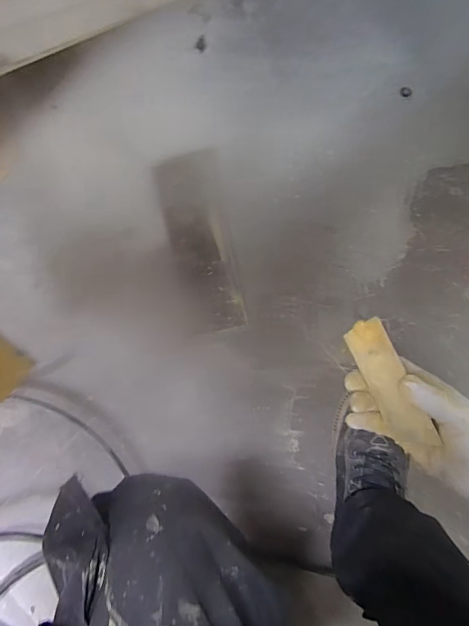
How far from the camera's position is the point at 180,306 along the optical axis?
1.969 ft

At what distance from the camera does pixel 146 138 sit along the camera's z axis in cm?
57.7

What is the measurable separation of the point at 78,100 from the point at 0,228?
9.11 inches

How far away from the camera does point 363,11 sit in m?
0.593

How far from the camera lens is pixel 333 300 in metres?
0.606

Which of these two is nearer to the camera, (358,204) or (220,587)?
(220,587)

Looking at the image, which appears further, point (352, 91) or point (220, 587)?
point (352, 91)

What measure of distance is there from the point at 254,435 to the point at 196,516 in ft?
0.787

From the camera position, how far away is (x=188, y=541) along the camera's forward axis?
36.4 cm

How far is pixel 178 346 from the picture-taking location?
60.6 centimetres

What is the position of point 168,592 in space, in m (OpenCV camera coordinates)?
(-0.057, 0.232, 0.345)

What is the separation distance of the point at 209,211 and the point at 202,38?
0.874 ft

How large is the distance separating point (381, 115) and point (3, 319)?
644 millimetres

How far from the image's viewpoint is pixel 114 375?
2.009 ft

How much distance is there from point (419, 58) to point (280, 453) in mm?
634

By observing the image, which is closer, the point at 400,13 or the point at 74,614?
the point at 74,614

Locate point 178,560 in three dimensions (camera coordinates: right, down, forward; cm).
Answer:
(-5.0, 21.2, 35.6)

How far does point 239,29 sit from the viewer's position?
58.5 cm

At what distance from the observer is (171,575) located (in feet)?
1.147

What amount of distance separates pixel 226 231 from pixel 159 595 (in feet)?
1.430

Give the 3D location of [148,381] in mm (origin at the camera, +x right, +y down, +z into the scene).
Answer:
(-134, 104, 611)
